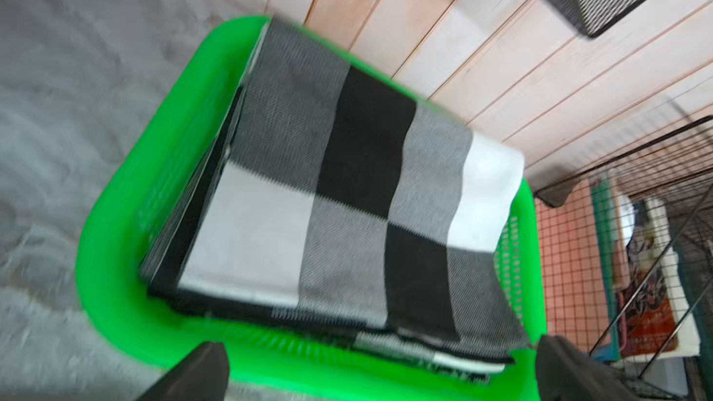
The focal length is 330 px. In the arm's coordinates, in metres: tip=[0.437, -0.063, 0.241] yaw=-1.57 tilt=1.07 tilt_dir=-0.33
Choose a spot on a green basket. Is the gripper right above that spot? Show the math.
Green basket: at (274, 358)
Spot straight below the gripper: (270, 353)
Gap right in the picture ≈ 0.003 m
Gap up in the picture ≈ -0.003 m
Picture right, in the arm's axes = (cos(yaw), sin(yaw)) = (cos(-1.57), sin(-1.57)) = (0.001, -1.000)
Picture up, in the arm's axes = (-sin(yaw), cos(yaw)) = (1.000, 0.001)
Move = gap right × picture right + gap up × picture up = 0.003 × (0.001, -1.000) + (-0.003) × (1.000, 0.001) = (-0.003, -0.003) m
Goal = tip + move = (0.437, -0.063) + (-0.003, -0.003) = (0.434, -0.066) m
Length of the move = √((-0.003)² + (-0.003)²) = 0.004 m
Lined up (within 0.02 m)? 0.004 < 0.02, so yes
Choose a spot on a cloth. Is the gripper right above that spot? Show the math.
Cloth: at (346, 214)
Spot straight below the gripper: (270, 353)
Gap right in the picture ≈ 0.059 m
Gap up in the picture ≈ 0.104 m
Picture right, in the arm's axes = (cos(yaw), sin(yaw)) = (cos(-1.57), sin(-1.57)) = (0.001, -1.000)
Picture up, in the arm's axes = (-sin(yaw), cos(yaw)) = (1.000, 0.001)
Move = gap right × picture right + gap up × picture up = 0.059 × (0.001, -1.000) + 0.104 × (1.000, 0.001) = (0.104, -0.059) m
Goal = tip + move = (0.437, -0.063) + (0.104, -0.059) = (0.541, -0.122) m
Length of the move = √(0.104² + (-0.059)²) = 0.120 m
Lined up (within 0.02 m)? 0.120 ≥ 0.02, so no
